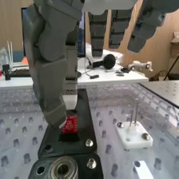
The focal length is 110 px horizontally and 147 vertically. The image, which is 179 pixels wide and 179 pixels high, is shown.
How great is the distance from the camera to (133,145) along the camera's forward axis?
0.442 ft

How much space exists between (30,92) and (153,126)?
310mm

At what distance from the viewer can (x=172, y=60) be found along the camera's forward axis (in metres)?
2.742

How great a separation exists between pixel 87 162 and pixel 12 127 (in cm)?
14.2

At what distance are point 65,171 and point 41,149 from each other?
5.0 cm

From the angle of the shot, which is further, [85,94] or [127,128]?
[85,94]

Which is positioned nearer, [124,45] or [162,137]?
[162,137]

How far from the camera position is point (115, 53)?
1.113 metres

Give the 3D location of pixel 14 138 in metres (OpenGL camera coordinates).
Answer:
(-0.110, -0.053, -0.155)

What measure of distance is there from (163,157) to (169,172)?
0.58 inches

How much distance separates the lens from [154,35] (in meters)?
2.638

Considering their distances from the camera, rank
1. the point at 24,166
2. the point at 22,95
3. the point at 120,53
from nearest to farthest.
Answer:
the point at 24,166, the point at 22,95, the point at 120,53

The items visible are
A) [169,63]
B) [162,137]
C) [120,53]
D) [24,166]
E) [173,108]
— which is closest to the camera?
[24,166]

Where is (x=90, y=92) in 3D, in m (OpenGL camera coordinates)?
(0.000, -0.007, -0.306)

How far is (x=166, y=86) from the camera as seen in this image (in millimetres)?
340

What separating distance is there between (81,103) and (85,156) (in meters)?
0.116

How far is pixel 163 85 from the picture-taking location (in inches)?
13.68

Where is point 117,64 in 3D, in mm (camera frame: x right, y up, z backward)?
(287, 197, -1156)

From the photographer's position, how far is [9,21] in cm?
238.9

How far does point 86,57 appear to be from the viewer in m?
1.028

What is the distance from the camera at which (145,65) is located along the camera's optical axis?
244.9 centimetres

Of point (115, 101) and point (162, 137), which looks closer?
point (162, 137)

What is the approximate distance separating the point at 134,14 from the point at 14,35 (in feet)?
9.024
